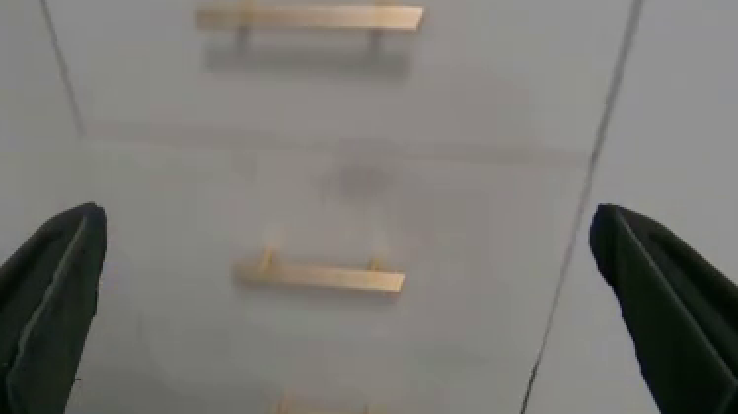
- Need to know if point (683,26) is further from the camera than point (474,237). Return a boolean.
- False
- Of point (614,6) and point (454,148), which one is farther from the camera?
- Point (454,148).
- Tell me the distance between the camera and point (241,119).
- Approximately 497mm.
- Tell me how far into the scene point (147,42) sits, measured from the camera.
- Approximately 462mm.
